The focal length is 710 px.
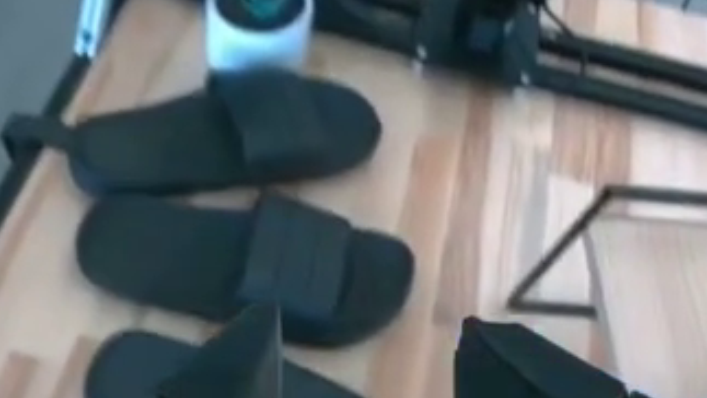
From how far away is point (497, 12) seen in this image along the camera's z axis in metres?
0.72

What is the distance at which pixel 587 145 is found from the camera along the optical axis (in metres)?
0.74

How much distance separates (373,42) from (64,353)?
0.44 meters

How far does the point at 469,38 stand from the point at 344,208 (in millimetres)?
234

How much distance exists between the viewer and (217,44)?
657 mm

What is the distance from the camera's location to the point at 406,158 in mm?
687

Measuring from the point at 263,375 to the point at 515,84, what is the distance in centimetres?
70.2

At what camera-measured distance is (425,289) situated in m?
0.61

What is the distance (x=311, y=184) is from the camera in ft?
2.14

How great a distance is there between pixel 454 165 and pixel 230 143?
0.22 meters

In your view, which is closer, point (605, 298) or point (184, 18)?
point (605, 298)

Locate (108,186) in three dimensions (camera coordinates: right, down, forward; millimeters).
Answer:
(-204, -10, 576)

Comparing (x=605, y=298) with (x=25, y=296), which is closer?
(x=605, y=298)

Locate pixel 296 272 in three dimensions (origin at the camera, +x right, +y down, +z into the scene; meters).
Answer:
(-0.043, 0.055, 0.527)

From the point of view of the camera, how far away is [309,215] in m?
0.55

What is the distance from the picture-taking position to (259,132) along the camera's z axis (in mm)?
597

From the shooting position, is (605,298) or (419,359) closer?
(605,298)
